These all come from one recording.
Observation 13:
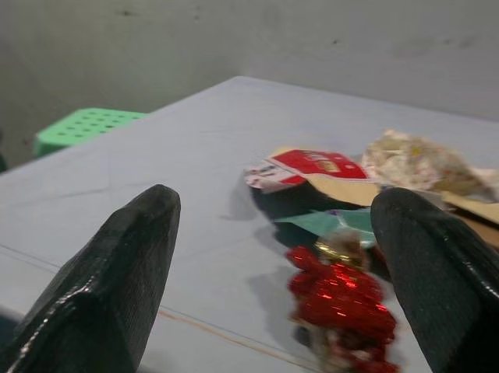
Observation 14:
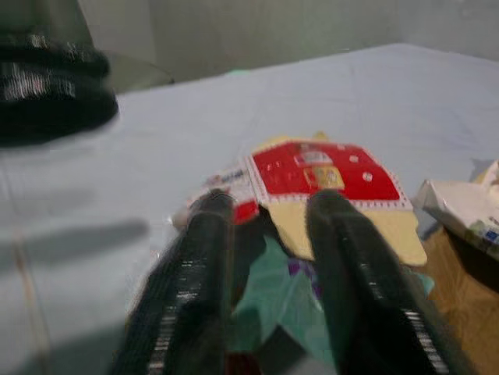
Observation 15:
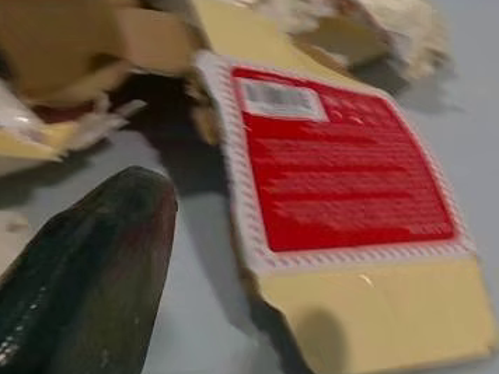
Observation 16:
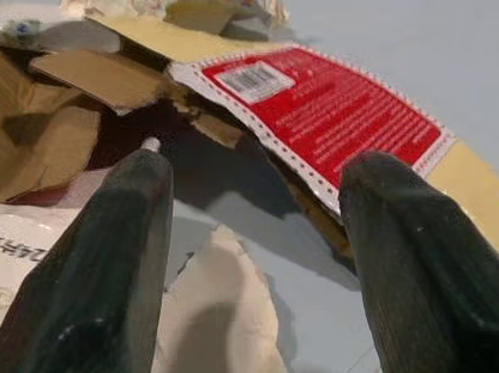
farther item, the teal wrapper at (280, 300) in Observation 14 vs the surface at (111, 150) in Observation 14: the surface at (111, 150) in Observation 14
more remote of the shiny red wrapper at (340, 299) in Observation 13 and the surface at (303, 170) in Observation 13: the surface at (303, 170) in Observation 13
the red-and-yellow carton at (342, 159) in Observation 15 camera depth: 200 millimeters
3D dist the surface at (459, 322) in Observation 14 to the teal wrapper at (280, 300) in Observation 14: 87 millimeters
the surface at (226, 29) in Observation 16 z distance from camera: 284 millimeters
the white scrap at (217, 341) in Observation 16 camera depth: 127 millimeters
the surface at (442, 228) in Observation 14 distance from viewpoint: 175 millimeters
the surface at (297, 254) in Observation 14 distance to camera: 125 millimeters
